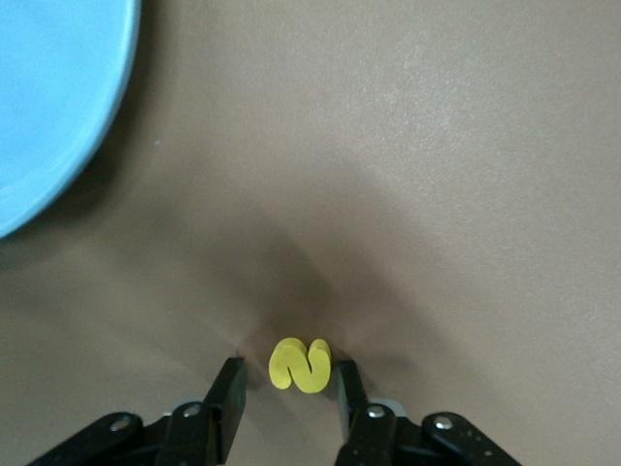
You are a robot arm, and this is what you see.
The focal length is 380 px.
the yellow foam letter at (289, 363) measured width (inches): 0.9
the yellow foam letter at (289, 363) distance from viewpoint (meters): 0.147
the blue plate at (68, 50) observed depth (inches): 5.3
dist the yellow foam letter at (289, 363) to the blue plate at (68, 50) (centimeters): 14.2
